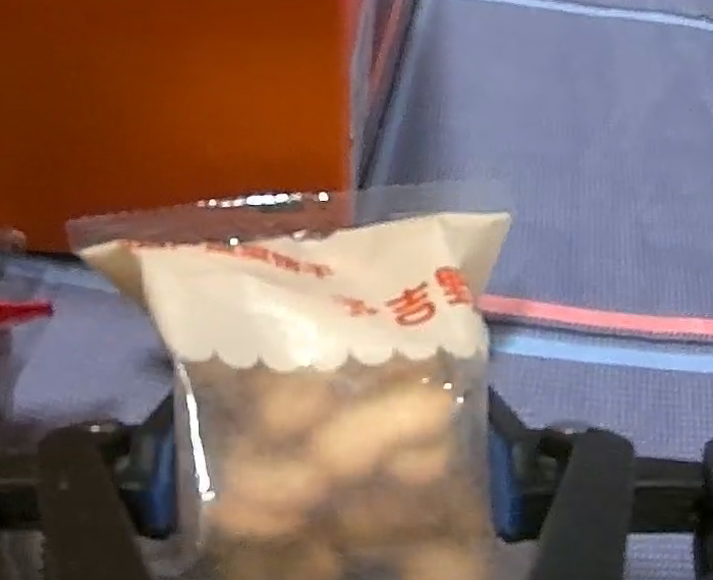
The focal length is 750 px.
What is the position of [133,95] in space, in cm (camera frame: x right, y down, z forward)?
(-4.9, -4.2, 15.7)

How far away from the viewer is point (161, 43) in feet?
0.480

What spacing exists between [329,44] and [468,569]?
0.330 feet

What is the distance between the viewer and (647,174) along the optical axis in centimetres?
22.9

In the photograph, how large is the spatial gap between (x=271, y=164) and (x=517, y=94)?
11.9 centimetres

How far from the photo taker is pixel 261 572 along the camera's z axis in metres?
0.110

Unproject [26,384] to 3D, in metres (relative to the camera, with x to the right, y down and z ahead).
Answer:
(-0.083, 0.026, 0.179)

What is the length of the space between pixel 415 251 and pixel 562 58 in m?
0.170

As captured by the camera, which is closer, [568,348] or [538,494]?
[538,494]

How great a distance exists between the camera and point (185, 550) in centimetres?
11.1

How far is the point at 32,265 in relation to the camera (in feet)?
0.669

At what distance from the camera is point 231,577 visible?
0.110 meters

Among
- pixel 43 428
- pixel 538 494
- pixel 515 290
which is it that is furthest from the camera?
pixel 515 290

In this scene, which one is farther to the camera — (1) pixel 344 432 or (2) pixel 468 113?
(2) pixel 468 113

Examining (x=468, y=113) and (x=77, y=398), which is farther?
(x=468, y=113)

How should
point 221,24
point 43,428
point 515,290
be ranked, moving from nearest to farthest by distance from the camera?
point 221,24, point 43,428, point 515,290

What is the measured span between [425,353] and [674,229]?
0.424ft

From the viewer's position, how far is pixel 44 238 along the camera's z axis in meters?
0.198

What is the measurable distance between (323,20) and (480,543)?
99 mm

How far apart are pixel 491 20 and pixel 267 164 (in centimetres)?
15.8

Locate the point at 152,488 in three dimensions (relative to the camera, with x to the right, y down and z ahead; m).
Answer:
(-0.026, 0.026, 0.095)

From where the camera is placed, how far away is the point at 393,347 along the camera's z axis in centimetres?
12.1

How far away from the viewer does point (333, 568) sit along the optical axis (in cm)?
11.1
